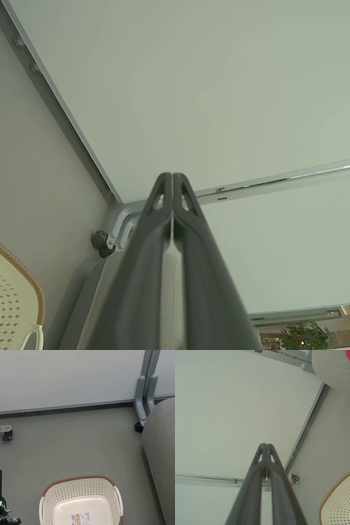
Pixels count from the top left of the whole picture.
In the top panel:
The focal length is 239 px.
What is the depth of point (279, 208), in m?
0.957
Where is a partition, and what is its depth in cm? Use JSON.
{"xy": [242, 97], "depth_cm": 71.3}
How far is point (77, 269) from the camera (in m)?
0.771
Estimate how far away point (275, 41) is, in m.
0.618
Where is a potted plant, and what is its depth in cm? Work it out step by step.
Position in the image: (304, 335)
Edges: (281, 335), (328, 335)
Size in the image = 328 - 281 = 47 px
Real size ~ 78.3 cm
Depth = focal length * real size / size in the image = 239 * 78.3 / 47 = 398.2 cm
